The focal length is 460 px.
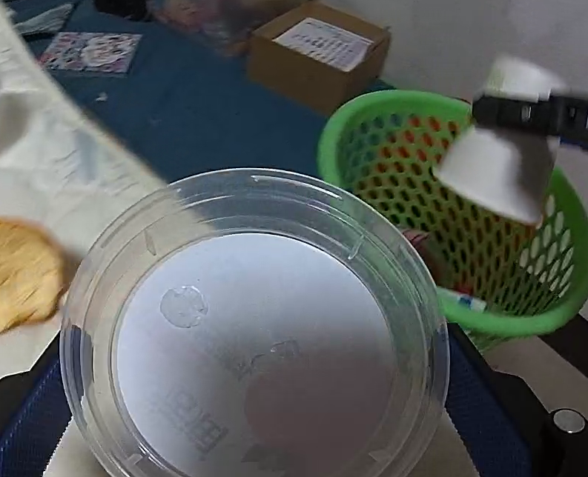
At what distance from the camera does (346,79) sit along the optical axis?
0.775 m

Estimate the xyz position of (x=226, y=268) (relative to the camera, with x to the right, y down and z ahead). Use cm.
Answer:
(-1.6, 0.7, 10.7)

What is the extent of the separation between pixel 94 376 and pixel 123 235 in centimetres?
3.6

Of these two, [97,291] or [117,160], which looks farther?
[117,160]

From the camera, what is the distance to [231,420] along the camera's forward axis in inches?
3.83

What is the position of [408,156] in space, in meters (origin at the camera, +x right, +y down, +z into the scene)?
(0.125, -0.087, 0.482)

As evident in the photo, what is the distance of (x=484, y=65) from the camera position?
830mm

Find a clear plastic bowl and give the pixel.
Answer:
(256, 354)

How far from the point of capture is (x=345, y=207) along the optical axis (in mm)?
113

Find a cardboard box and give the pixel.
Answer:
[319,58]

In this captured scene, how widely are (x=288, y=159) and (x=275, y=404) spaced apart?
0.666 metres

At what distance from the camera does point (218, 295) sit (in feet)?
0.343

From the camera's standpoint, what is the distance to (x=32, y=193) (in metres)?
0.224

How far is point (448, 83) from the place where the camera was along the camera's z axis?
0.906m

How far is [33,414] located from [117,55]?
0.928m

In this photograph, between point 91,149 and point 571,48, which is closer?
point 91,149

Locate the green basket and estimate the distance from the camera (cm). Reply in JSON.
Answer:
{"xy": [519, 295], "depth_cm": 43.0}

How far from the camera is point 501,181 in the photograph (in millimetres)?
230

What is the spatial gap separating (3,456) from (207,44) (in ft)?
3.213

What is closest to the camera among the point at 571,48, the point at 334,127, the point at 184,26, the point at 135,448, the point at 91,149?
the point at 135,448

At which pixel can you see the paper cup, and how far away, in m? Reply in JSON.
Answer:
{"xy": [500, 172], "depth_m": 0.229}
